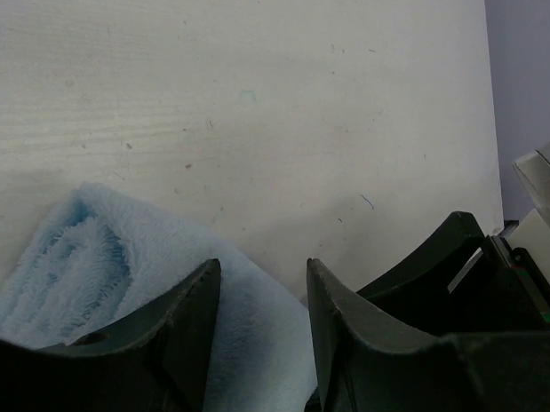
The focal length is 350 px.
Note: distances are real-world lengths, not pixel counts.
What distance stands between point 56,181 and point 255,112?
12.2cm

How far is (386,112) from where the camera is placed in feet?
1.109

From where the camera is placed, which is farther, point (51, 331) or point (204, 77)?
point (204, 77)

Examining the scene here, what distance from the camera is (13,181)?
0.454 feet

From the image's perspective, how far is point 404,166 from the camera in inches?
14.24

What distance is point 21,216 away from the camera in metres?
0.140

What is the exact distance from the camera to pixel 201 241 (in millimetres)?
150

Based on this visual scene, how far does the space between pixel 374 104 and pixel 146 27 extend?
0.217m

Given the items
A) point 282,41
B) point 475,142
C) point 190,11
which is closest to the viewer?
point 190,11

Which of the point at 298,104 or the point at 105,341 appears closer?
the point at 105,341

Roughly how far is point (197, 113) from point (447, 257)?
15.5cm

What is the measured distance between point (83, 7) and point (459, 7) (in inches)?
20.64

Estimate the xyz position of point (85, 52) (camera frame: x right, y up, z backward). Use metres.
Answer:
(-0.086, 0.069, -0.157)

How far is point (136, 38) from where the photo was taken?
0.173m

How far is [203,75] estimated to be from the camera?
19.9 cm

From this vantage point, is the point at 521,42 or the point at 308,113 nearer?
the point at 308,113

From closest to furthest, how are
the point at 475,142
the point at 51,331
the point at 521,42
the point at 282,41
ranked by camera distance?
the point at 51,331 → the point at 282,41 → the point at 475,142 → the point at 521,42

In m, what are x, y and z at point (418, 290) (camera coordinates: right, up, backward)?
(0.079, -0.047, -0.188)

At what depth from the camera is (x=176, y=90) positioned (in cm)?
18.7

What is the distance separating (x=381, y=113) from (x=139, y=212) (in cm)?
26.2

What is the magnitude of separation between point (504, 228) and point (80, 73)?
28.44 inches

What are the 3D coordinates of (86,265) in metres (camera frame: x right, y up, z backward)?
(-0.077, -0.024, -0.142)

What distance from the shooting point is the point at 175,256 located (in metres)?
0.142
